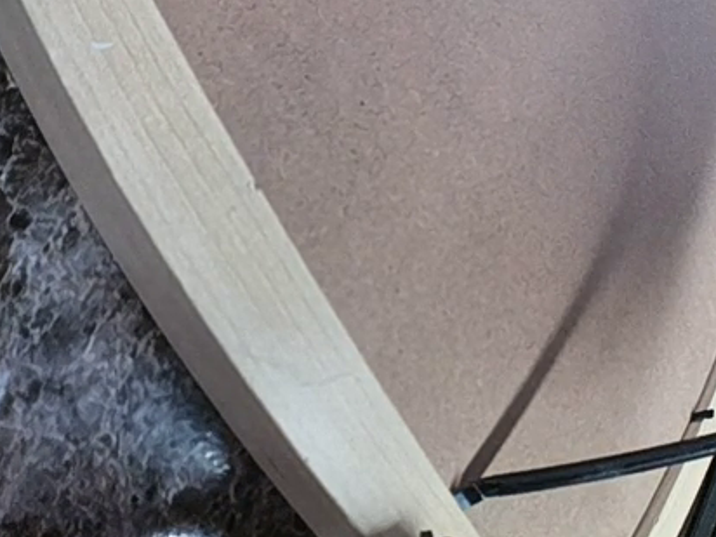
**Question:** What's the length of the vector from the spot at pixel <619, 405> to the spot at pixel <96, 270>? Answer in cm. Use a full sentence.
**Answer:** A straight line from the spot at pixel <619, 405> to the spot at pixel <96, 270> would be 13.4 centimeters long.

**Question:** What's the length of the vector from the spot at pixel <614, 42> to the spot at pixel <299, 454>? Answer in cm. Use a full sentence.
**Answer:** A straight line from the spot at pixel <614, 42> to the spot at pixel <299, 454> would be 16.4 centimeters long.

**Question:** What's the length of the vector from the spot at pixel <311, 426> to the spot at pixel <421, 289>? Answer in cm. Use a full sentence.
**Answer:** A straight line from the spot at pixel <311, 426> to the spot at pixel <421, 289> would be 3.8 centimeters long.

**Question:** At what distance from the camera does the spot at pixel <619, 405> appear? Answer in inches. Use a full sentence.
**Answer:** The depth of the spot at pixel <619, 405> is 5.9 inches.

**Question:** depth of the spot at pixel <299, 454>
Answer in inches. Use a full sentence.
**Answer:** The spot at pixel <299, 454> has a depth from the camera of 3.4 inches.

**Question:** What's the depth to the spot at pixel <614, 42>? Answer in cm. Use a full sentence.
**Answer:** The spot at pixel <614, 42> lies at roughly 17.5 centimeters from the camera.

